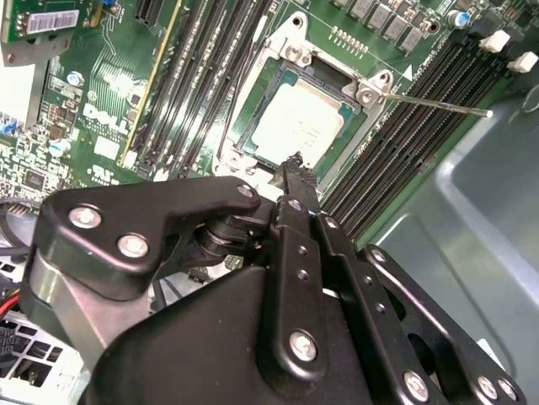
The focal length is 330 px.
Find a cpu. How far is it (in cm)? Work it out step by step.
Position in the image: (296, 126)
Edge pixels: (275, 163), (320, 91)
Span in pixels = √((320 - 275)² + (163 - 91)²) = 85 px
Physical span ≈ 4.8 cm
Distance = focal length · physical span / span in pixels = 330 · 4.8 / 85 = 18.6 cm
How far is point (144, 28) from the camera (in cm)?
16.9
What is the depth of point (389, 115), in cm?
19.2
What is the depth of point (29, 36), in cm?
11.8
